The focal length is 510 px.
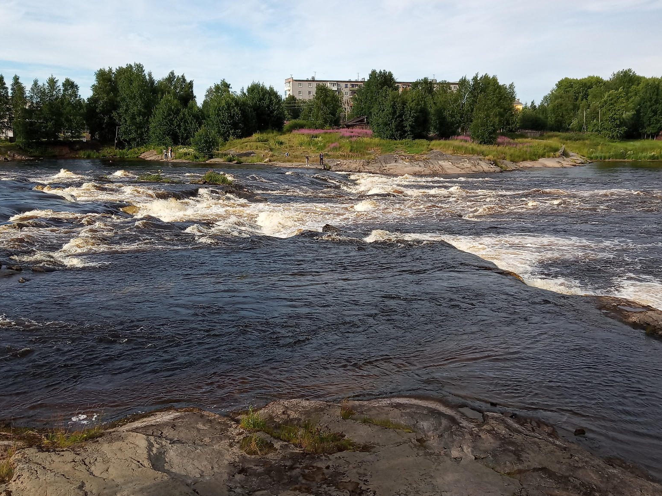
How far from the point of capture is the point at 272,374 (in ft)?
25.9

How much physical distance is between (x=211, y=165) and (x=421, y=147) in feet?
82.2

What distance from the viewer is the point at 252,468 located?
16.4 feet

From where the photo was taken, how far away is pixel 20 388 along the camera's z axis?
7430 millimetres

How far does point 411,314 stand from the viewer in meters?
10.6

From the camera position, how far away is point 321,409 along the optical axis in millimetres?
6321

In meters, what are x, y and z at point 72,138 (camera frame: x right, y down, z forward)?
(-38.42, -16.38, 76.89)

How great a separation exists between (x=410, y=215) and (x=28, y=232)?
16.1m

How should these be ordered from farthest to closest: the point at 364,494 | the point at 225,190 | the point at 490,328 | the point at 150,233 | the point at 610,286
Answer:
the point at 225,190 → the point at 150,233 → the point at 610,286 → the point at 490,328 → the point at 364,494

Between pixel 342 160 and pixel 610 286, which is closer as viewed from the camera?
pixel 610 286

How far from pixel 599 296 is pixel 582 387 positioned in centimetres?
495

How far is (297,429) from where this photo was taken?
5.72 meters

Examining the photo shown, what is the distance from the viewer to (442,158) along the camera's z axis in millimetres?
55974

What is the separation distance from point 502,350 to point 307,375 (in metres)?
3.45

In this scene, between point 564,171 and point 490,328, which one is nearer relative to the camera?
point 490,328

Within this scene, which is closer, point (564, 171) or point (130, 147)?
point (564, 171)

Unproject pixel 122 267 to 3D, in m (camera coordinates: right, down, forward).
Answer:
(-5.74, 0.54, 14.19)

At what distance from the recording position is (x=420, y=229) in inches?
828

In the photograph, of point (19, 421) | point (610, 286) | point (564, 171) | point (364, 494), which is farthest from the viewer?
point (564, 171)

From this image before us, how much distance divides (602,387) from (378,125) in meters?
66.1

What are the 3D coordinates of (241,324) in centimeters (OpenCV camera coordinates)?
(-176, 151, 1005)

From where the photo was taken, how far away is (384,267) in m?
14.5

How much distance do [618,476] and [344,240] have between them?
13.4 meters
